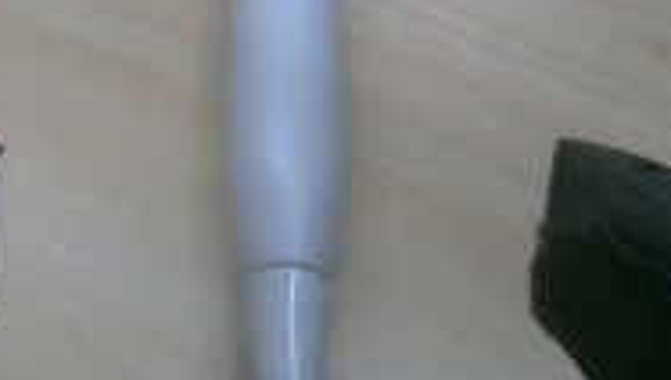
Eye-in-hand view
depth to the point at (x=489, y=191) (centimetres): 17.4
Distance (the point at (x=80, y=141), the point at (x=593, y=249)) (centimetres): 11.6
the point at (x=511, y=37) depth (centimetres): 19.8
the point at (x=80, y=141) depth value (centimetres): 16.9
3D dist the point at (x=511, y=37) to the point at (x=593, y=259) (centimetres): 11.5
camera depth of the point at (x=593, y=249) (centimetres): 9.2
